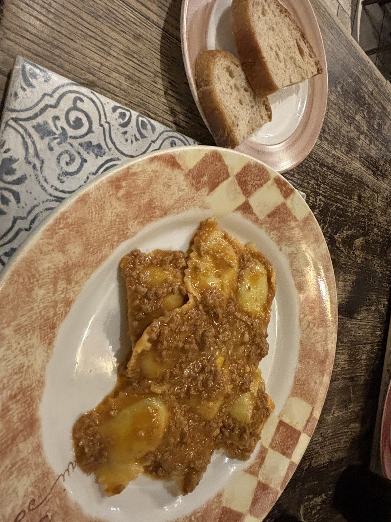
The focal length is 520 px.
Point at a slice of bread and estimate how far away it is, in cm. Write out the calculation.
Location: (229, 98)
Endpoints: (207, 50), (245, 137)
Apparent size = √((245 - 207)² + (137 - 50)²) = 95 px
Physical size ≈ 8.0 cm
Distance from the camera = focal length × physical size / apparent size = 520 × 8.0 / 95 = 43.8 cm
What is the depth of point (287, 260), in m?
0.470
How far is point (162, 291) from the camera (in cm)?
37.1
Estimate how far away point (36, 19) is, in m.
0.369
